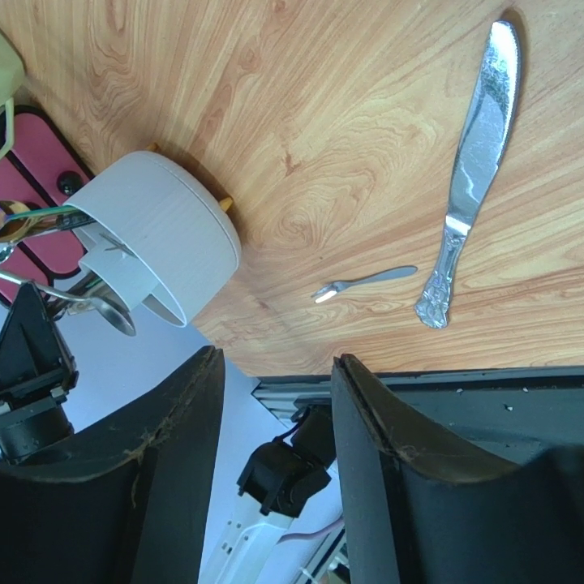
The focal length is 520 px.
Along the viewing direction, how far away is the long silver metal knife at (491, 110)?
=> Estimated at 0.22 m.
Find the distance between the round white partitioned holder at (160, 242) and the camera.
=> The camera is 0.40 m from the round white partitioned holder.
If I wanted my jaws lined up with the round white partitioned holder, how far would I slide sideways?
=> I'd say 0.09 m left.
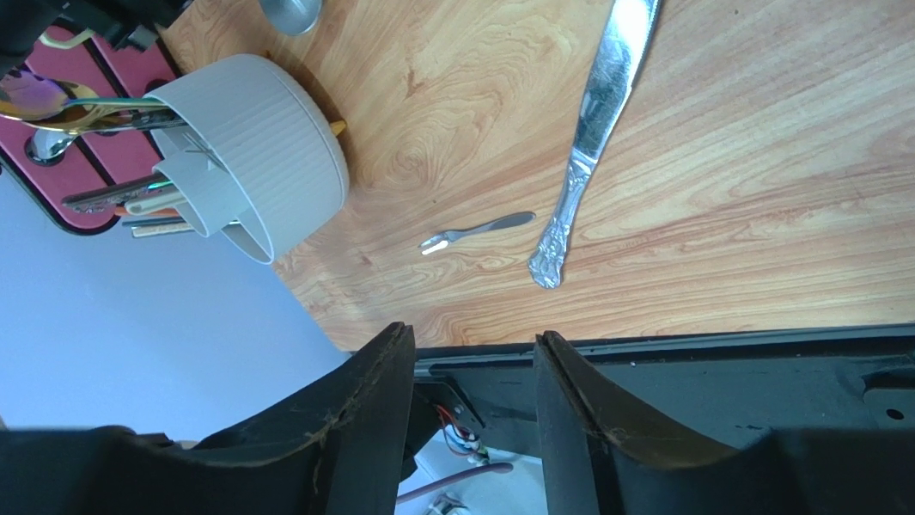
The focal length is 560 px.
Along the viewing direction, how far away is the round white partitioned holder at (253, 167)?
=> Estimated at 0.37 m.
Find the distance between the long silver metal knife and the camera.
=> The camera is 0.22 m from the long silver metal knife.
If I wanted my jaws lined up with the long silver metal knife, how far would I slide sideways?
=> I'd say 0.06 m right.
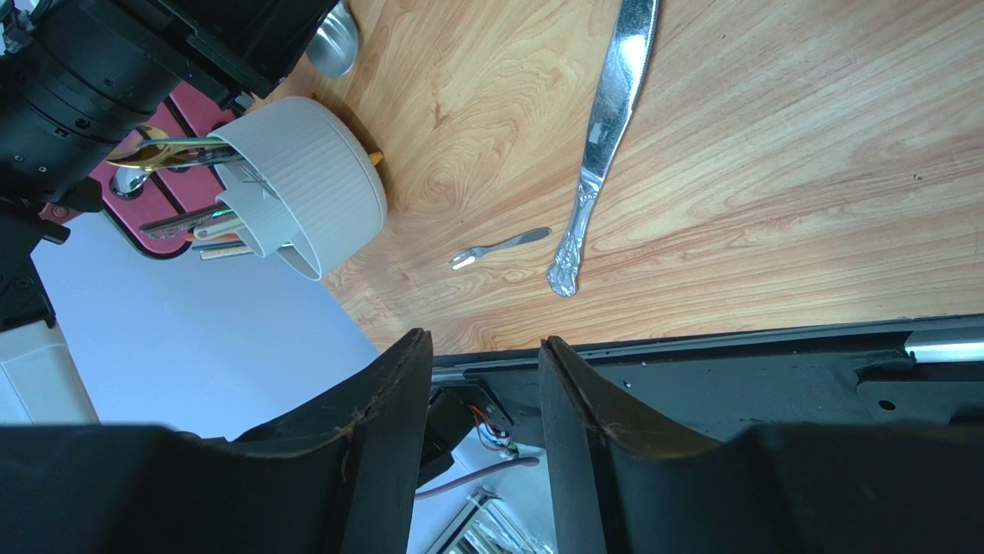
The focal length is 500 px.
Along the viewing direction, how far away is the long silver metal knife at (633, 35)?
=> Estimated at 0.21 m.
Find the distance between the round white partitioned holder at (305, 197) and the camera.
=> The camera is 0.38 m from the round white partitioned holder.
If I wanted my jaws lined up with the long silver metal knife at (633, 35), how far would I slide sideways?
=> I'd say 0.06 m right.
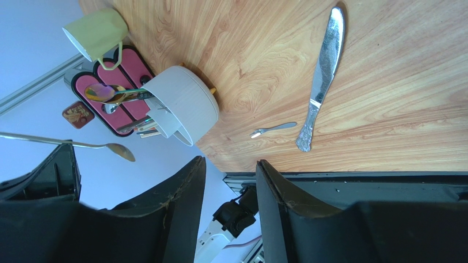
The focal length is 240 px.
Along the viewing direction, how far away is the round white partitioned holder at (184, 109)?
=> Estimated at 0.41 m.
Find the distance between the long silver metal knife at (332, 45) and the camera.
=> The camera is 0.21 m from the long silver metal knife.
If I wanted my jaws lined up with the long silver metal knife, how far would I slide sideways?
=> I'd say 0.09 m right.
